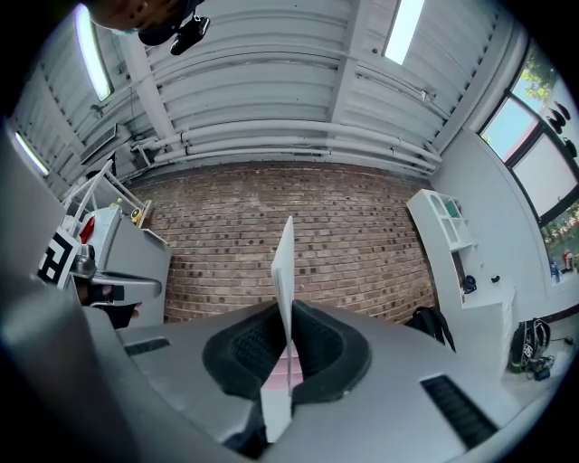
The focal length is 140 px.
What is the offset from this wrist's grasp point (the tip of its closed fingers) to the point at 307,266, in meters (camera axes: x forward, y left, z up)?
(0.852, -0.121, -0.196)

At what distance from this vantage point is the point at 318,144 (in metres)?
1.251

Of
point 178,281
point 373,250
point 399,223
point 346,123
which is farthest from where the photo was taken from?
point 346,123

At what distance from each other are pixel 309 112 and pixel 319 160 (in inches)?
22.84

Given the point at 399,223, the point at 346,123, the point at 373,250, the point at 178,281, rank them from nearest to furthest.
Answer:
1. the point at 178,281
2. the point at 373,250
3. the point at 399,223
4. the point at 346,123

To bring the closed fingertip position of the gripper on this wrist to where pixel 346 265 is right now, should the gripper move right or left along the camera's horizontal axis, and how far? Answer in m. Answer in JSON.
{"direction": "right", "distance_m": 0.431}

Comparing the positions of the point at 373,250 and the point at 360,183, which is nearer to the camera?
the point at 373,250

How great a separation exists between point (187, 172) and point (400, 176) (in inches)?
110.63

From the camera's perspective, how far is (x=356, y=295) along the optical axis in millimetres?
884

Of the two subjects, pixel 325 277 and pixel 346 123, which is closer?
pixel 325 277

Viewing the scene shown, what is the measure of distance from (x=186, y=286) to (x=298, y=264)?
0.849 m

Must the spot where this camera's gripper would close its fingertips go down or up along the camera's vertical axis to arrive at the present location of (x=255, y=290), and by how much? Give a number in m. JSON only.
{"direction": "down", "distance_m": 0.345}

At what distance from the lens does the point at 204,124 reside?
3.944ft

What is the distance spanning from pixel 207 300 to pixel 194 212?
0.774m

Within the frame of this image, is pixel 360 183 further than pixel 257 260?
Yes

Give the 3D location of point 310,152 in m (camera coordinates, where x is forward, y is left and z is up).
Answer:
(1.328, -0.208, 0.848)

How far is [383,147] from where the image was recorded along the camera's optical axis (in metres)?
1.298

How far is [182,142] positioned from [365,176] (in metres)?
2.085

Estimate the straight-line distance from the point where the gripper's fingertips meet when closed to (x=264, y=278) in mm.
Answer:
857

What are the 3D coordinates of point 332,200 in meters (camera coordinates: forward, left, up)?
(1.243, -0.390, 0.298)

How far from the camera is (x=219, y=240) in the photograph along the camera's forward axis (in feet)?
3.249

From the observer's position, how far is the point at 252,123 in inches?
40.02

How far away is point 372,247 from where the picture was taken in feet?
3.477

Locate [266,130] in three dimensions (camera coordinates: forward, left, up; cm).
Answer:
(117.1, 24.9, 101.4)

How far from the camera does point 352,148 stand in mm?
1288

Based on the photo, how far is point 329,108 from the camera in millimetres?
1161

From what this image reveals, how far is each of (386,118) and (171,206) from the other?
106.31 inches
